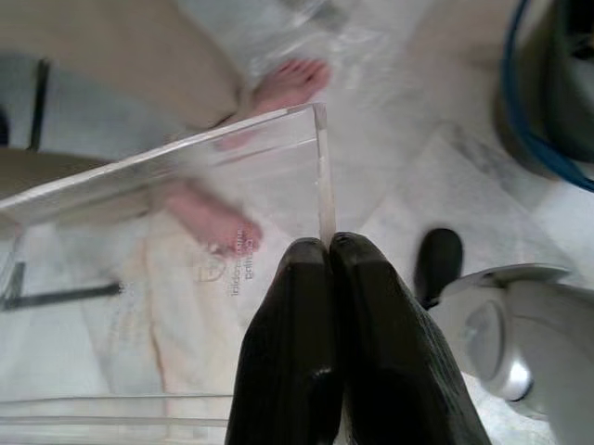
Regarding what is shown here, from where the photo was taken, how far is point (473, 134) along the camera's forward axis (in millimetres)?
609

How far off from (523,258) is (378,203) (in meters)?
0.241

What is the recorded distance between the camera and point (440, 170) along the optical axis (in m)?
0.617

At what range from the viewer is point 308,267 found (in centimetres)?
7.2

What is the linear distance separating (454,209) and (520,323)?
383 millimetres

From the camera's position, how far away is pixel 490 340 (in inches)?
10.83

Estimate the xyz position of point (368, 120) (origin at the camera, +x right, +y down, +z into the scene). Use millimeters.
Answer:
(119, -170, 646)

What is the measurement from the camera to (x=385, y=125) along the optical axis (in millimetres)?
640

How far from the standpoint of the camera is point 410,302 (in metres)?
0.066

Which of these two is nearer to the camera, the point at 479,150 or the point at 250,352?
the point at 250,352

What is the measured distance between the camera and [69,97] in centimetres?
84.7

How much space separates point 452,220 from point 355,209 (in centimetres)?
15.8

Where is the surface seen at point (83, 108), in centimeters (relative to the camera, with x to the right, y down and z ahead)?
(-48.5, -24.8, 84.3)

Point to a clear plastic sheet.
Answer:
[187, 241]

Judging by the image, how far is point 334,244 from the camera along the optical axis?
0.278 ft

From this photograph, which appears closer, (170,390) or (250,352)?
(250,352)

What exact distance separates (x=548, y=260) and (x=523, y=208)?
0.293ft

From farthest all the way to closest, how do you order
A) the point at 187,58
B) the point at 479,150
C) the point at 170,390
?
the point at 479,150
the point at 187,58
the point at 170,390
